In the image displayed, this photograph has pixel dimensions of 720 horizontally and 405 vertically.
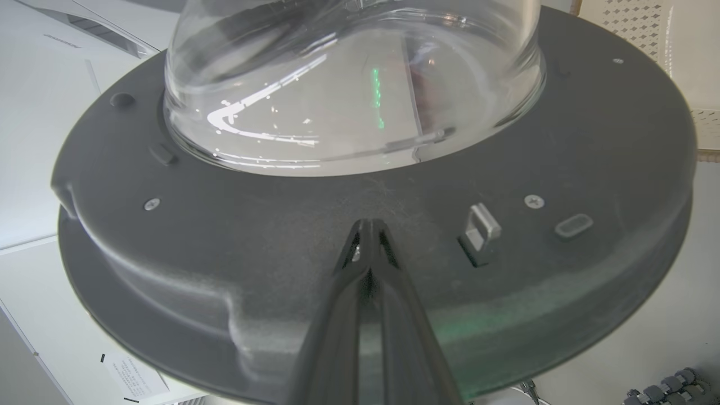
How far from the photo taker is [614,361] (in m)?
0.436

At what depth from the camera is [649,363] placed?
1.265 feet

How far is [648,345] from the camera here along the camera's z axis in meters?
0.387
